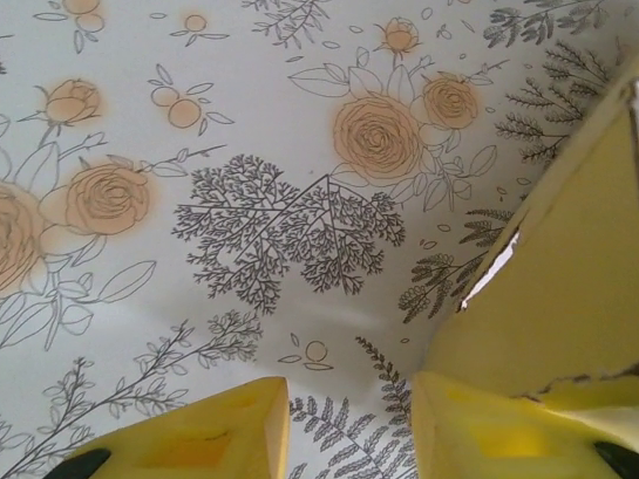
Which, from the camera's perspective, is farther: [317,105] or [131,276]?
[317,105]

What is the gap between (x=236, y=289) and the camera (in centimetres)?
16.2

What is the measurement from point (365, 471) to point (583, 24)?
0.810 feet

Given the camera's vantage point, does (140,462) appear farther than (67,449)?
No

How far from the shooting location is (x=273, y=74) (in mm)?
189

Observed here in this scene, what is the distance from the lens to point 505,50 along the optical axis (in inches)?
8.61

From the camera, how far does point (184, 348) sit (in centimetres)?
15.4

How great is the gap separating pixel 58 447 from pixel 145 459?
9.6cm

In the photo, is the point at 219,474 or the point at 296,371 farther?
the point at 296,371

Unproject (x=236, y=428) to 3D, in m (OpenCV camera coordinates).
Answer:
(-0.013, 0.029, 0.072)

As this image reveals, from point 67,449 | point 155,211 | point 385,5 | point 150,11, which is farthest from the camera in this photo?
point 385,5

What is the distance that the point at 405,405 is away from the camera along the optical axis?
16.3 cm

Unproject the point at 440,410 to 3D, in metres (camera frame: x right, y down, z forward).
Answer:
(0.020, 0.028, 0.074)

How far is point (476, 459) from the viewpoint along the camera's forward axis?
0.06 m

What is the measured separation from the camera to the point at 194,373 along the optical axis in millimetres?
152

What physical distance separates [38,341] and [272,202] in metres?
0.09

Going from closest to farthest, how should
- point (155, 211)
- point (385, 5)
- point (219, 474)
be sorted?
point (219, 474), point (155, 211), point (385, 5)

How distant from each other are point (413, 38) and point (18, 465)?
0.22m

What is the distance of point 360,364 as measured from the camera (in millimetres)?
163

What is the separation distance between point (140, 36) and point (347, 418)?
16.5 cm

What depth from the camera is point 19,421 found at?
5.50 inches

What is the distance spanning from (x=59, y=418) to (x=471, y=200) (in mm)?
167

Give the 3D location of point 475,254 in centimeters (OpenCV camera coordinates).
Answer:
(6.4, 0.6, 18.5)
